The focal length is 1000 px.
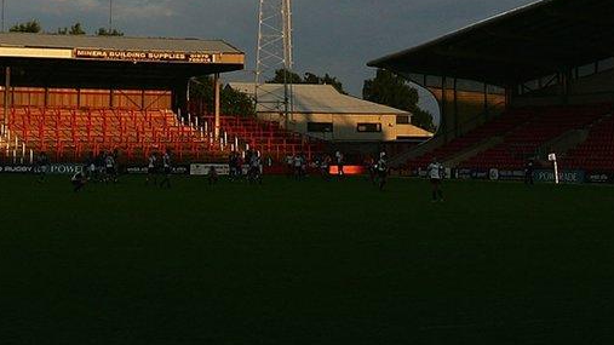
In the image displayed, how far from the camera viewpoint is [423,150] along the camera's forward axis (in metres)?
73.2

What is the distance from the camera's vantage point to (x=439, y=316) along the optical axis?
982 centimetres

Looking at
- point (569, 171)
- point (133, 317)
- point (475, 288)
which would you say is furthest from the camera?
point (569, 171)

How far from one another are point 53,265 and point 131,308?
398 cm

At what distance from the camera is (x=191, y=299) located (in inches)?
428

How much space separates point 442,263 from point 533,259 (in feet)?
5.09

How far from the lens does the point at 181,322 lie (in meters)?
9.45

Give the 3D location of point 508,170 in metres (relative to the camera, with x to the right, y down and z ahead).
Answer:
(11.84, -0.14, 58.77)

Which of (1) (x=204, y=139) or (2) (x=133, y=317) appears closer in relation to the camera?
(2) (x=133, y=317)

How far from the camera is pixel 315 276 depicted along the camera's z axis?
12.8 metres

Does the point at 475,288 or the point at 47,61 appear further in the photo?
the point at 47,61

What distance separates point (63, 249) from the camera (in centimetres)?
1602

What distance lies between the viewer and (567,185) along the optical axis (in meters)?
49.5

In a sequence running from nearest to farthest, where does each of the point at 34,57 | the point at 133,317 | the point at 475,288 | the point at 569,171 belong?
1. the point at 133,317
2. the point at 475,288
3. the point at 569,171
4. the point at 34,57

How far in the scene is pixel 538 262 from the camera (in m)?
14.6

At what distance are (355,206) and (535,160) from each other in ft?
103

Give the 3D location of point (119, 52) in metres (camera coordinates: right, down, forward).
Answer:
(-12.62, -8.06, 67.61)

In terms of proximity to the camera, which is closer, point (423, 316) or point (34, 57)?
point (423, 316)

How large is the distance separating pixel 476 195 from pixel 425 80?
3463 cm

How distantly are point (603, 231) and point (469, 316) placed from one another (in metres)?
11.4

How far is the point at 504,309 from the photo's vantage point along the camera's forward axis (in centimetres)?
1028

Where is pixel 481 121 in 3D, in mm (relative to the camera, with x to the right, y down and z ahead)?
(12559, -3662, 71876)

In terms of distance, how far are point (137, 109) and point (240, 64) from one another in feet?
41.2
